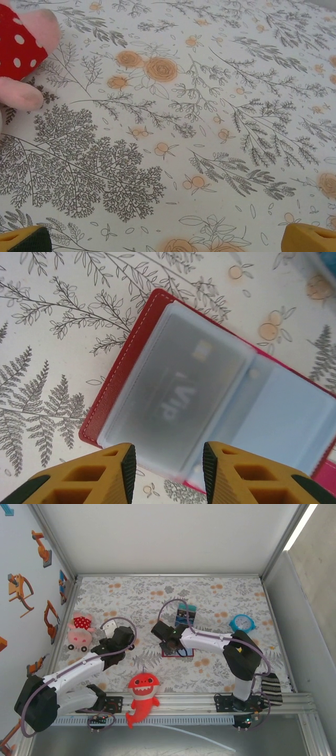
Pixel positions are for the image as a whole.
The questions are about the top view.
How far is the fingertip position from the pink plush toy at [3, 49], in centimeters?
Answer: The fingertips are 21.1 cm from the pink plush toy at [3, 49].
